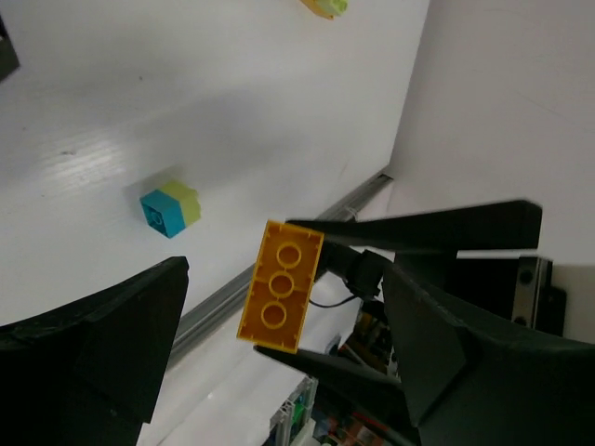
If the photo were flipped upside down, which of the lime-and-teal brick at pixel (170, 208) or the red-and-yellow lego at pixel (275, 307) would end up nearer the top edge?

the red-and-yellow lego

If the photo were rotated a quarter turn counterclockwise, would the lime-and-teal brick at pixel (170, 208) end up nearer the top or bottom?

bottom

Is the lime-and-teal brick at pixel (170, 208) lost if only the left half of the frame is kept?

no

